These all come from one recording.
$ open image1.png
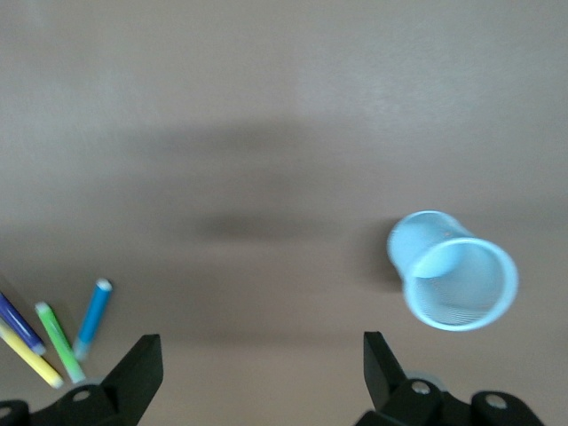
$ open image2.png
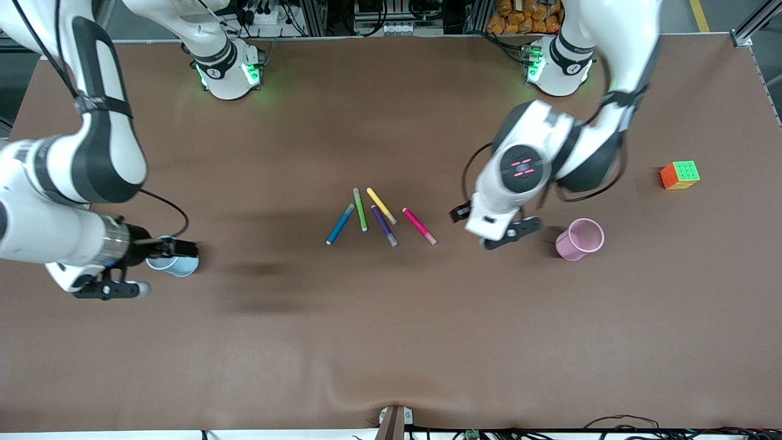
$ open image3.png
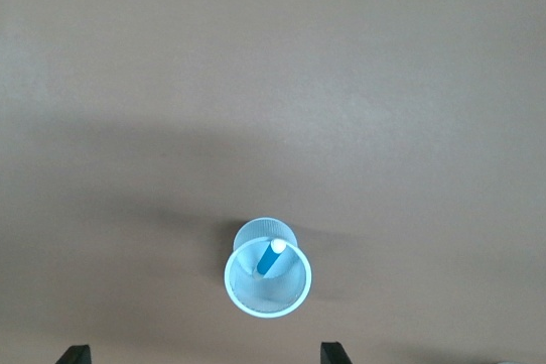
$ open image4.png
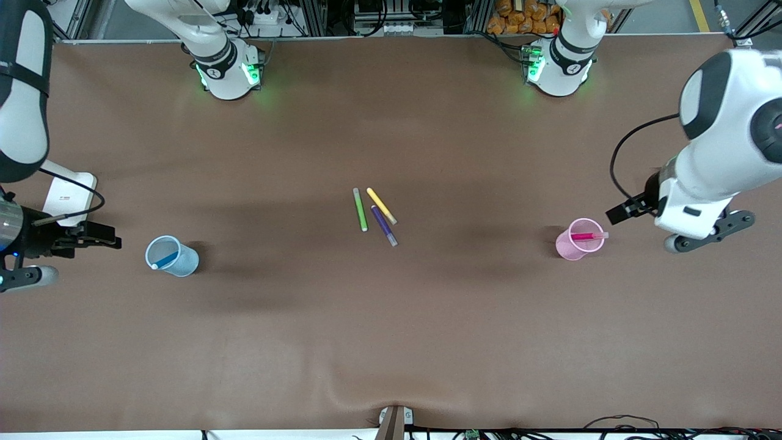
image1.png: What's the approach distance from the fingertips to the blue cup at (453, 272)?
20.7 centimeters more.
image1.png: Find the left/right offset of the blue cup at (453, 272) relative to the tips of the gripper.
It's 19.6 centimeters to the right.
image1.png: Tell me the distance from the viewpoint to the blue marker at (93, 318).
The camera is 45.7 centimeters from the blue marker at (93, 318).
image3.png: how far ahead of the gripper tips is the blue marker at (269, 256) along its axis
It's 24.6 centimeters.
